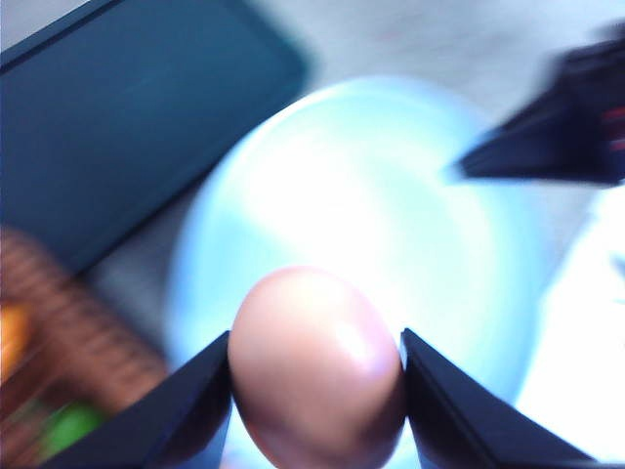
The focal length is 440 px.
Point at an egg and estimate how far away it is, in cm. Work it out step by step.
Pixel: (315, 362)
Opposite edges: (230, 367), (401, 367)
Span in pixels = 401 - 230 = 171 px
Actual span ~ 4.1 cm
Distance from the camera = focal length * actual span / span in pixels = 440 * 4.1 / 171 = 10.5 cm
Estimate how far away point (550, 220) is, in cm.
38.0
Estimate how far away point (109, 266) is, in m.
0.306
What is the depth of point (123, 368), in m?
0.237
